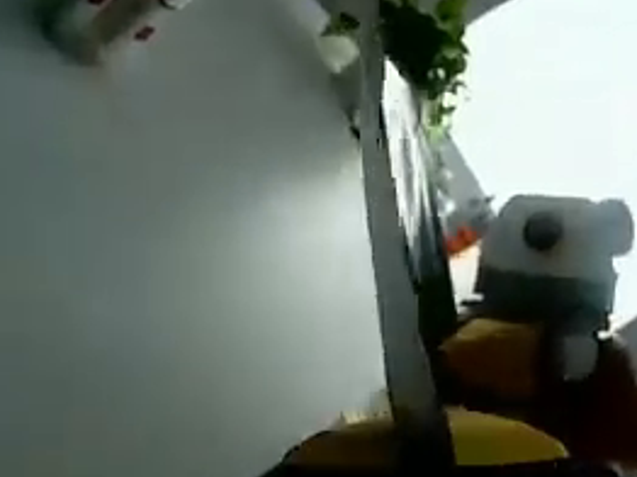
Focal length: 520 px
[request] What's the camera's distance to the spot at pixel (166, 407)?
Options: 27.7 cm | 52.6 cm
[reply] 27.7 cm
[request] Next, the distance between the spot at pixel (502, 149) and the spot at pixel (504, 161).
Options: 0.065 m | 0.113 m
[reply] 0.065 m
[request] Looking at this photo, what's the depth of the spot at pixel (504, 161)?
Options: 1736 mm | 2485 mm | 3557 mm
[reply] 2485 mm
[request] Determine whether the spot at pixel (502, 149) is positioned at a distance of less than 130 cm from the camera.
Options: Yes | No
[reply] No
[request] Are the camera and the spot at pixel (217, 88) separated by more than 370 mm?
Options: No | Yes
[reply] Yes
